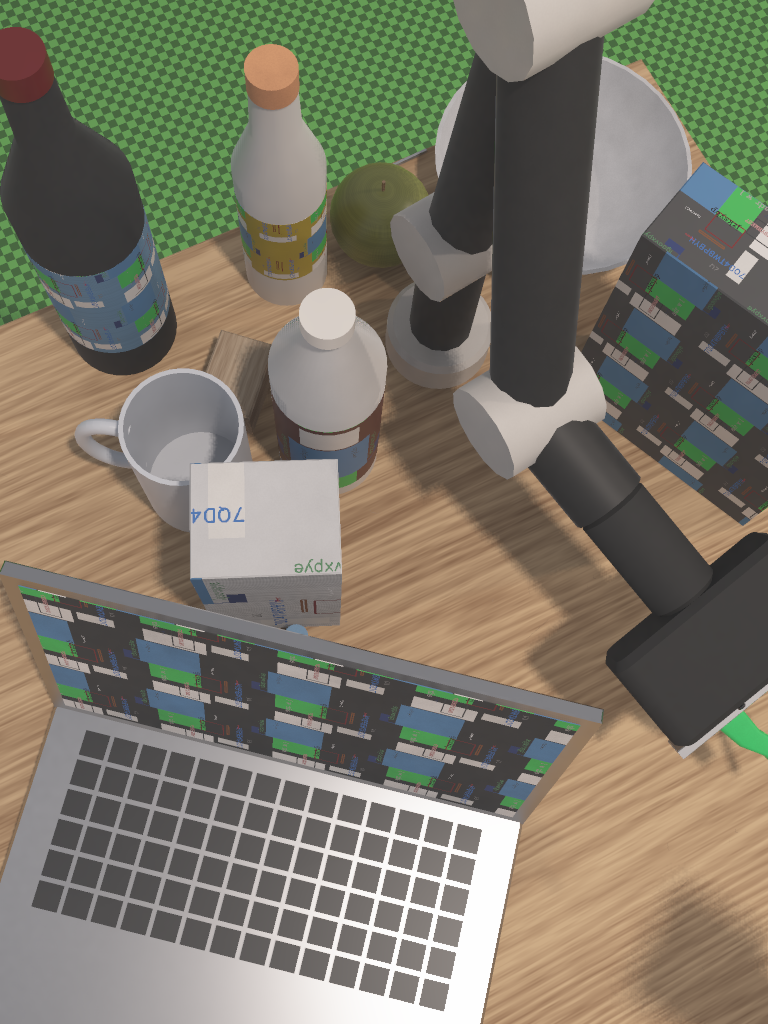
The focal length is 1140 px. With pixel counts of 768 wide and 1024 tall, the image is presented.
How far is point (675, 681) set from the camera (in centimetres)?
61.9

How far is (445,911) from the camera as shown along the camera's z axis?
716 millimetres

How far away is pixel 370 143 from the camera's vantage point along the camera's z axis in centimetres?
157.4

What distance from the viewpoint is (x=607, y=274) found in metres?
0.858

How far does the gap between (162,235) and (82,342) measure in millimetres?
793

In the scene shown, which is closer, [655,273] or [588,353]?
[655,273]

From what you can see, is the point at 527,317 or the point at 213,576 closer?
the point at 527,317

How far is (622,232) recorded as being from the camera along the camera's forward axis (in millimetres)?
853

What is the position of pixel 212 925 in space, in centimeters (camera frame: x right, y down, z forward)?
(-10.7, 25.7, 70.8)

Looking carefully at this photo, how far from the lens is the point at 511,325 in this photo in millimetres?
566

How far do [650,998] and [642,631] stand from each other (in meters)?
0.254

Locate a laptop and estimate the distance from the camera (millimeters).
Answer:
(260, 821), 726 millimeters

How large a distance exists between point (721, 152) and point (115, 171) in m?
1.186

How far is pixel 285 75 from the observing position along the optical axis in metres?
0.624

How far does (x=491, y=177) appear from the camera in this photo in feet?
1.879

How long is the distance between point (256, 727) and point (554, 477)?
236mm

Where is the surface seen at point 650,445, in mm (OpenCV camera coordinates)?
(188, -47, 805)

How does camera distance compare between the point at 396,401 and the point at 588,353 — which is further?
the point at 396,401

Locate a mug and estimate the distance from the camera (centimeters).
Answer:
(171, 436), 79.4 centimeters
